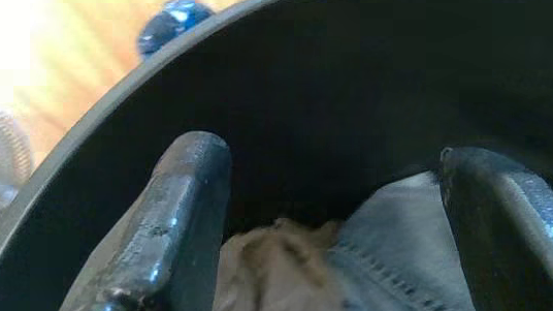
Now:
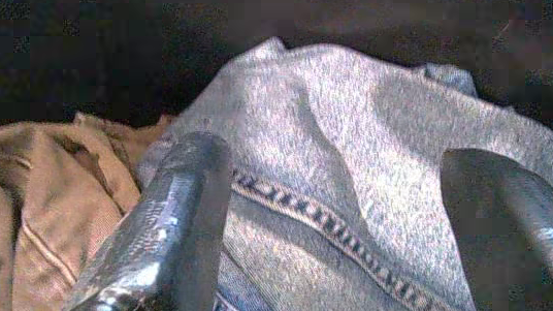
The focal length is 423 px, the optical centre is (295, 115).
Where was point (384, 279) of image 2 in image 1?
out of view
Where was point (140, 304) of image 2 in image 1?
on the gripper
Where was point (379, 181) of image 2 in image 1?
out of view
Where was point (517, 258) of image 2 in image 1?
on the gripper
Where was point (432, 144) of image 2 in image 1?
out of view
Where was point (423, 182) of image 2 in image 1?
out of view
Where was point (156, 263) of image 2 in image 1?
on the gripper
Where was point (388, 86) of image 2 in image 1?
hidden
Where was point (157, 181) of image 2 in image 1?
on the gripper
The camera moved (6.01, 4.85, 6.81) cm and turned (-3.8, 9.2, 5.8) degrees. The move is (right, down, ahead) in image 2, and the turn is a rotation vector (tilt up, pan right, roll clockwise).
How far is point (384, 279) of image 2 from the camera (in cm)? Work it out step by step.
In image 1: out of view, so can't triangulate
Depth by eye ≈ 19.7 cm
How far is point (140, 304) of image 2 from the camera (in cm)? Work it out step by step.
In image 1: it moves with the camera, so can't triangulate
Depth by eye ≈ 5.5 cm
